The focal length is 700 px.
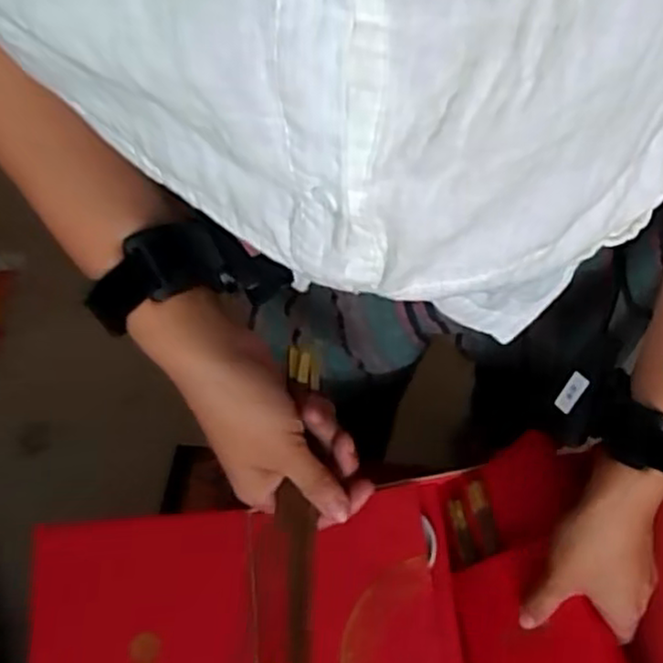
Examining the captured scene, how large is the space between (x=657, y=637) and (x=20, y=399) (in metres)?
1.367

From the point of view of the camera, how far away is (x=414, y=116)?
232 millimetres

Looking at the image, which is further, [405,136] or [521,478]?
[521,478]

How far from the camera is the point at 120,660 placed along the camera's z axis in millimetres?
510

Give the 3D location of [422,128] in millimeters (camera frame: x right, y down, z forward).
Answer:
(31, -63, 232)

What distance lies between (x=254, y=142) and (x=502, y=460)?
338 millimetres

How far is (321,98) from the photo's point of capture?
0.233 metres

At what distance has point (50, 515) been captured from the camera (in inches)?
53.94

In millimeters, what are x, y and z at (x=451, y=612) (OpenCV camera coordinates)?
(92, 217, 506)

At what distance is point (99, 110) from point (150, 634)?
37.8cm

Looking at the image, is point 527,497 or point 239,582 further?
point 239,582

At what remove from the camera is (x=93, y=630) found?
516 mm

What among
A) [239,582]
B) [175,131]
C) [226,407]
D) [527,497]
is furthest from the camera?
[239,582]

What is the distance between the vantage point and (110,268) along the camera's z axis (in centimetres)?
39.1

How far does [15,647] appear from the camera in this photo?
1.226 meters

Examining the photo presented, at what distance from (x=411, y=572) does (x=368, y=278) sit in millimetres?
311

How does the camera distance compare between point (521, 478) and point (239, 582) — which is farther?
point (239, 582)

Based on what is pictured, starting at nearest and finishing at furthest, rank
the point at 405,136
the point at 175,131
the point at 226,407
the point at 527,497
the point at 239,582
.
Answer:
1. the point at 405,136
2. the point at 175,131
3. the point at 226,407
4. the point at 527,497
5. the point at 239,582

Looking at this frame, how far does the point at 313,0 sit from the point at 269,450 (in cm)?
24.8

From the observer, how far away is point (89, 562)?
1.777ft

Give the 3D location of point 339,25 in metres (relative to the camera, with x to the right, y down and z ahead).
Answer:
(0.005, -0.085, 0.217)

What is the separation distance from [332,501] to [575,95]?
0.938ft

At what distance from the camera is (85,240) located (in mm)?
391
